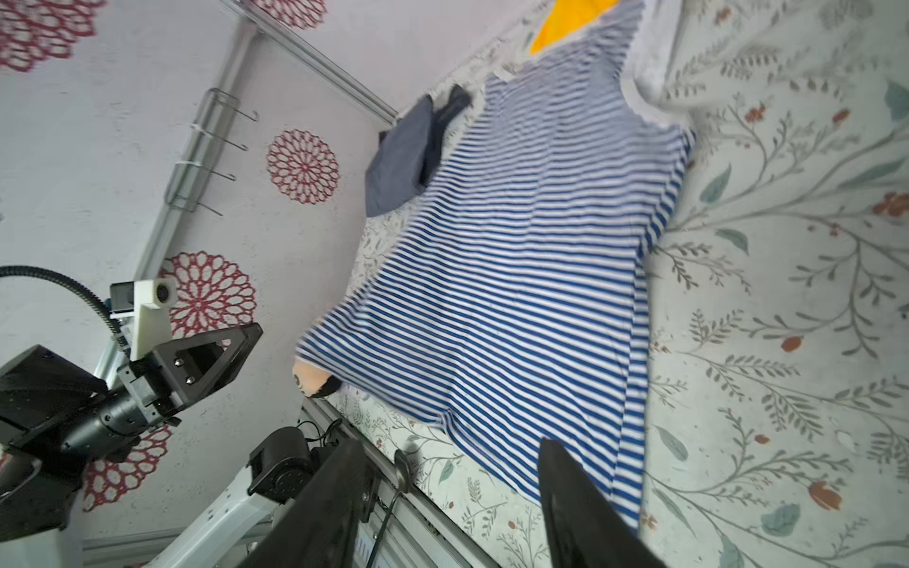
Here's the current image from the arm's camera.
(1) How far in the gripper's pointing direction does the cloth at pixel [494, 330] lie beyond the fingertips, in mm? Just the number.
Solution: 270
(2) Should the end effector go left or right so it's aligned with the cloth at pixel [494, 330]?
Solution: right
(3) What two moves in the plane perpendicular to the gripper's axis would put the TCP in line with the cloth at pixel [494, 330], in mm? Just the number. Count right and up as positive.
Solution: (52, -146)
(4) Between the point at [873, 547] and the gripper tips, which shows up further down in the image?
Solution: the point at [873, 547]
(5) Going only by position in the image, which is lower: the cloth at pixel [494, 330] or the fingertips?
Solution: the fingertips
